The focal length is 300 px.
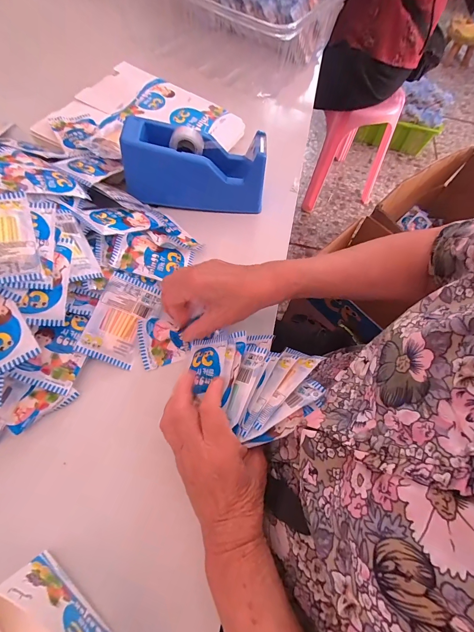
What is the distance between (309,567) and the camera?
0.786 ft

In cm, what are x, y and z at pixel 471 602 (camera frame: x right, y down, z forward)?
(10.1, 12.3, 12.8)

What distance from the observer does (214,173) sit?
0.418 meters

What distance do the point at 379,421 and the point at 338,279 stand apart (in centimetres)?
15.9

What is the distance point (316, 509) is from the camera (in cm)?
22.2

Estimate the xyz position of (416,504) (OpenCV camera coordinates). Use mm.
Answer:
(101, 106, 168)

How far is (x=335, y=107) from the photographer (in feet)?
3.507

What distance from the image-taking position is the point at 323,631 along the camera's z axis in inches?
8.93

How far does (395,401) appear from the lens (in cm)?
21.4

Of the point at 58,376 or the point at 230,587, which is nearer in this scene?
the point at 230,587

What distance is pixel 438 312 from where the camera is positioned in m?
0.236

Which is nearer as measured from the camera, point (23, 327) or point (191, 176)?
point (23, 327)

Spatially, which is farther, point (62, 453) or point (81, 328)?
point (81, 328)

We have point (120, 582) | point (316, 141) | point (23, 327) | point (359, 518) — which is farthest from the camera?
point (316, 141)

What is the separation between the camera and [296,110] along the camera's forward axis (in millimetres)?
634

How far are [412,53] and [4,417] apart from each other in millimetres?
1327

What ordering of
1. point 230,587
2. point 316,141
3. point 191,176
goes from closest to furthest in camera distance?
point 230,587 < point 191,176 < point 316,141

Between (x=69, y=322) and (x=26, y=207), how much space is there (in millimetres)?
130

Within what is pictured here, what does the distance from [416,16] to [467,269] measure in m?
1.062

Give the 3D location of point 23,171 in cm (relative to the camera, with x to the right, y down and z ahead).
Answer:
(-25.8, -17.4, 36.1)

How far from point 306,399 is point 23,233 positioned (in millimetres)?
332

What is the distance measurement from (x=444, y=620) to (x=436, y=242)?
29.8cm

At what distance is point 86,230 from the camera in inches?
14.76
